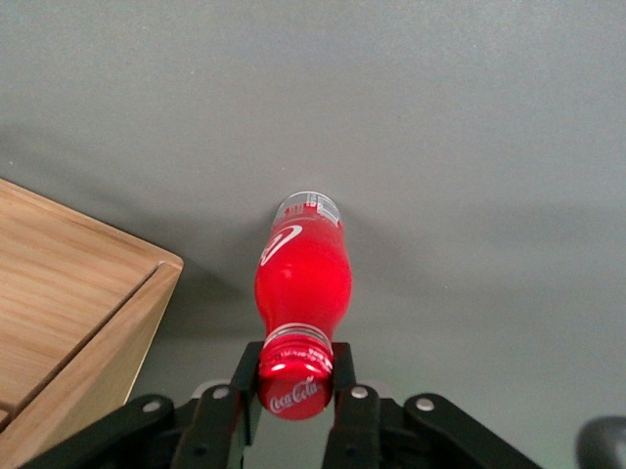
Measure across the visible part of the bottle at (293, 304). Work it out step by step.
True size ≈ 4.4 cm
Edge pixels: (256, 298), (344, 313)
Apparent size = √((344 - 256)² + (313 - 298)²) = 89 px
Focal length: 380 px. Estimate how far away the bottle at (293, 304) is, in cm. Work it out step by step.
Distance = focal length × true size / apparent size = 380 × 4.4 / 89 = 18.8 cm
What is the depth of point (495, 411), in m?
0.377
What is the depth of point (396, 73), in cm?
26.2
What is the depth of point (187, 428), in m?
0.091
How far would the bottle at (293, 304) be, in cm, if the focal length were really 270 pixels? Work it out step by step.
Distance = focal length × true size / apparent size = 270 × 4.4 / 89 = 13.3 cm
